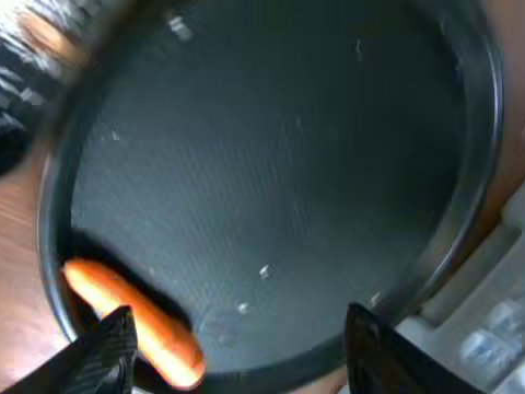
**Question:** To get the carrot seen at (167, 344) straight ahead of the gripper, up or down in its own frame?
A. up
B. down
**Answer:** B. down

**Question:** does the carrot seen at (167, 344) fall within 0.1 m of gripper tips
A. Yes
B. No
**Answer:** B. No

